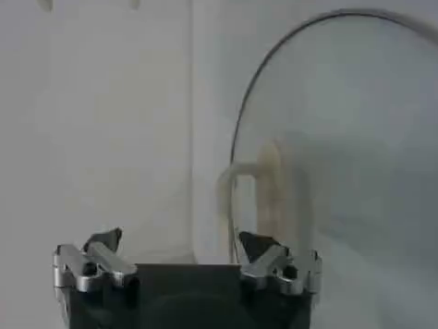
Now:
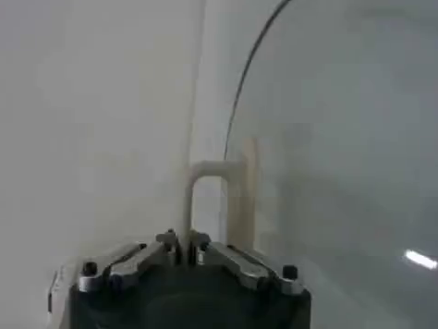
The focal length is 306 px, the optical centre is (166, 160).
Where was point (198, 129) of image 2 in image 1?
[196, 141]
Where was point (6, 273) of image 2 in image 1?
[23, 302]
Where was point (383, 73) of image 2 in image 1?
[359, 68]
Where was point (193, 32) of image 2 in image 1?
[182, 53]
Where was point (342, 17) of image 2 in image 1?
[318, 27]
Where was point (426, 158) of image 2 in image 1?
[403, 132]
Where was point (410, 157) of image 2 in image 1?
[390, 133]
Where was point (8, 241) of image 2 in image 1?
[23, 270]
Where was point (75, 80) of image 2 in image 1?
[76, 107]
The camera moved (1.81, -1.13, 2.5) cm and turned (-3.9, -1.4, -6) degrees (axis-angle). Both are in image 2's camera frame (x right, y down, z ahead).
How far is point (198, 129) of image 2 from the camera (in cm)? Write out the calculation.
In image 1: (196, 141)
Lens distortion: small
Corrected for the turn = (196, 141) rotated by (3.9, 1.4, 6) degrees = (207, 124)
Parallax in x = 207 - 198 = 9 px, too small to triangulate
Depth ≈ 49.8 cm
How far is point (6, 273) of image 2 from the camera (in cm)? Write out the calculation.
In image 1: (23, 302)
Lens distortion: small
Corrected for the turn = (23, 302) rotated by (3.9, 1.4, 6) degrees = (23, 261)
Parallax in x = 23 - 6 = 17 px
Pixels from centre = 23 - 166 = -143 px
Depth = (focal length * move right - pixels from centre * move ahead) / parallax = (306 * 1.81 - (-143) * 2.5) / 17 = (553.86 - (-357.5)) / 17 = 911.36 / 17 = 53.6 cm
